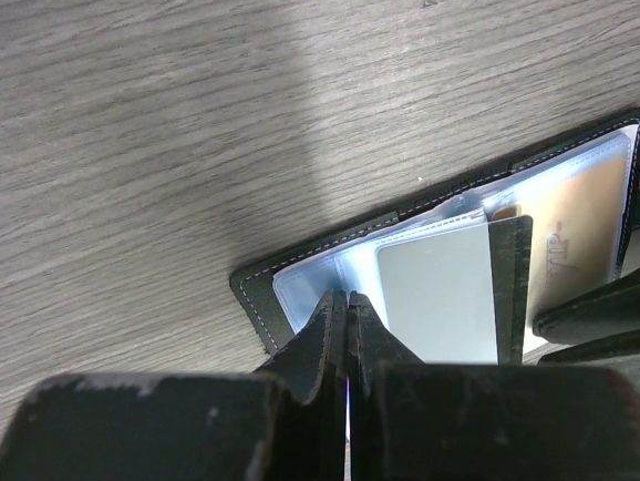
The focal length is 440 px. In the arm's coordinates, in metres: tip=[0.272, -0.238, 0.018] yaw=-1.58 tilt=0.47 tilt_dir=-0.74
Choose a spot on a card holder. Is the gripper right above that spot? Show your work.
Card holder: pixel (251, 282)
Going straight down, the gripper lands at: (339, 287)
Offset right in the image: about -0.030 m
Offset up in the image: about 0.011 m
Image right, in the arm's axes = (cos(yaw), sin(yaw)) = (cos(-1.58), sin(-1.58)) = (-0.009, -1.000)
Image up, in the arm's axes = (-sin(yaw), cos(yaw)) = (1.000, -0.009)
Move = offset right * image right + offset up * image up = -0.030 * (-0.009, -1.000) + 0.011 * (1.000, -0.009) = (0.011, 0.030) m
Target = tip + move = (0.272, -0.238) + (0.011, 0.030) = (0.283, -0.208) m
Length of the move = sqrt(0.011^2 + 0.030^2) = 0.032 m
Lined up (within 0.02 m)? 0.032 >= 0.02, so no
